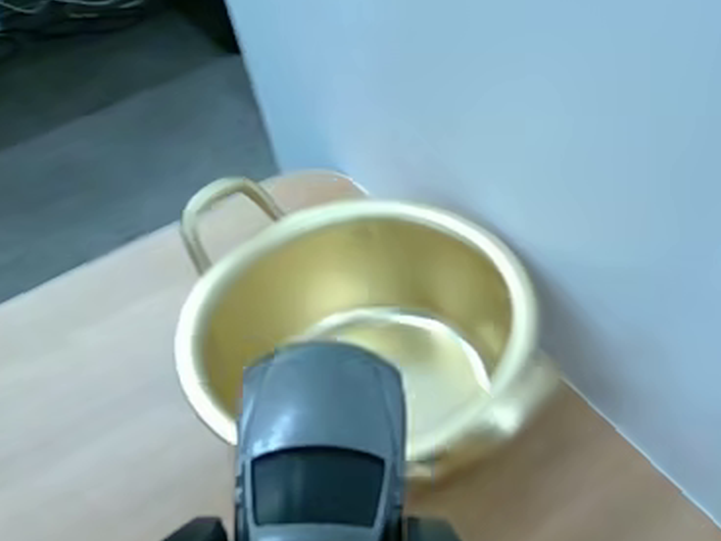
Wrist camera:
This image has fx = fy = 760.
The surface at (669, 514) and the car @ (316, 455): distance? Approx. 272 millimetres.
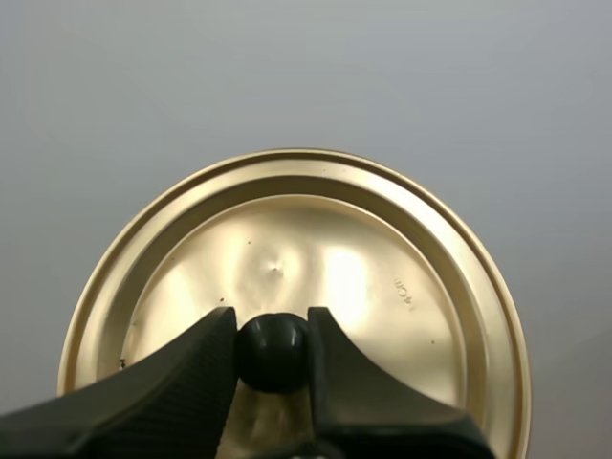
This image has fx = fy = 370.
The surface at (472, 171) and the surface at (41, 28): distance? Approx. 472 millimetres.
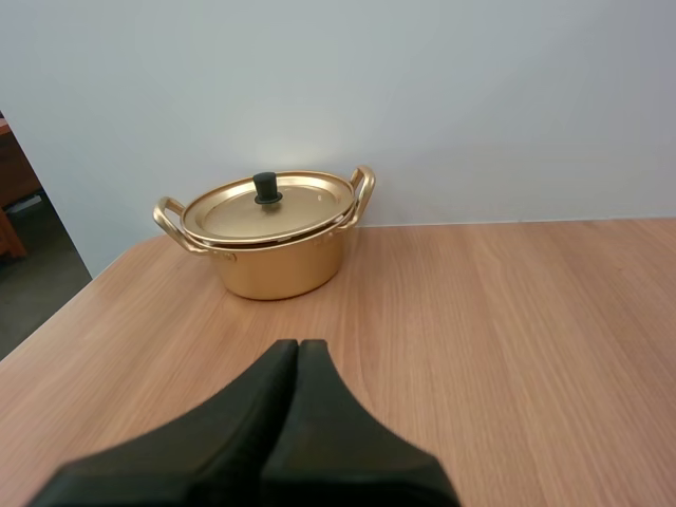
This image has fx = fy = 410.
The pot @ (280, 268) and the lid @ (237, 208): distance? Approx. 86 millimetres.
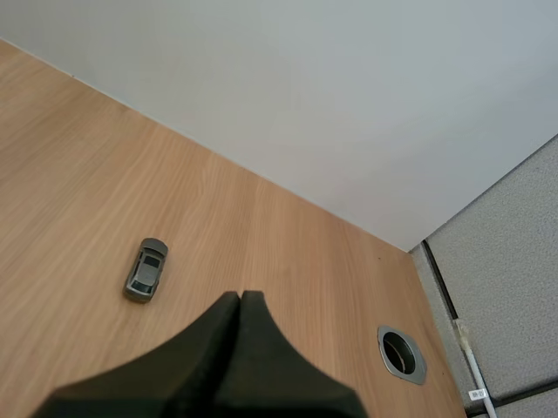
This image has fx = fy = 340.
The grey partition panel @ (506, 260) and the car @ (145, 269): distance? Approx. 469 millimetres.
